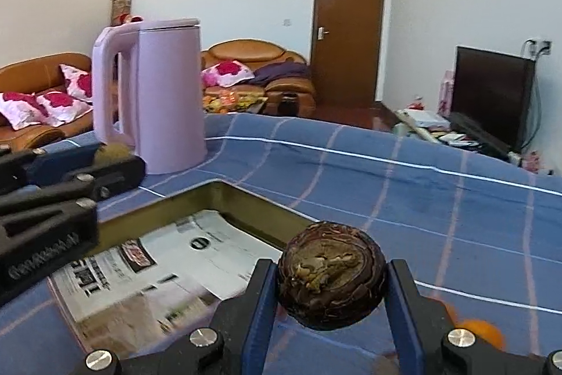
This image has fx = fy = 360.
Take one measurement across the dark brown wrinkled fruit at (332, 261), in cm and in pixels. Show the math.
Actual size ≈ 3.6 cm
Endpoints: (329, 331), (334, 222)
Apparent size = √((334 - 329)² + (331 - 222)²) = 109 px
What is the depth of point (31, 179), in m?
0.14
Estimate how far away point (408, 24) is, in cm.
346.2
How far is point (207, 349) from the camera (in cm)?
6.9
